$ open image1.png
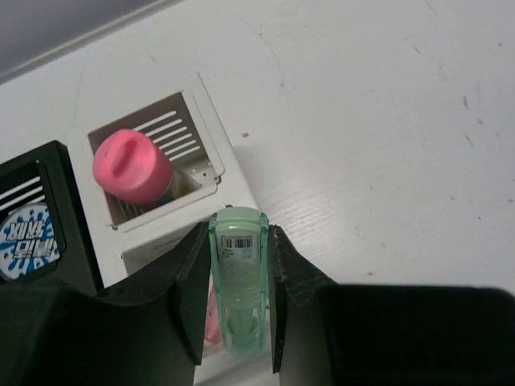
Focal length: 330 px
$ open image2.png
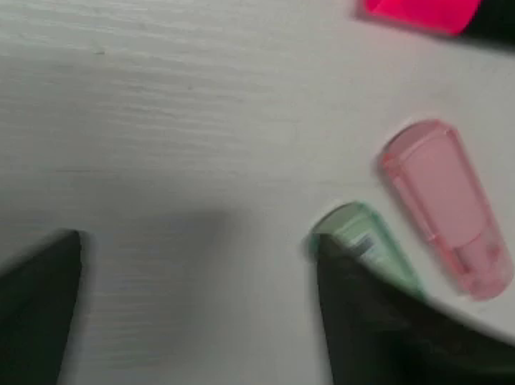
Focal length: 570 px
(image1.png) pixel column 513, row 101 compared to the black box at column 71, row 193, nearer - the black box at column 71, row 193
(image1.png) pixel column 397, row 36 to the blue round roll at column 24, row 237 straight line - 42.2 cm
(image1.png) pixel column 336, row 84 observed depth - 36.6 cm
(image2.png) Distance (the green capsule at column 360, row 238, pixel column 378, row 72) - 5.8 cm
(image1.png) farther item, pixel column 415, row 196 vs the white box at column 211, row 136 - pixel column 415, row 196
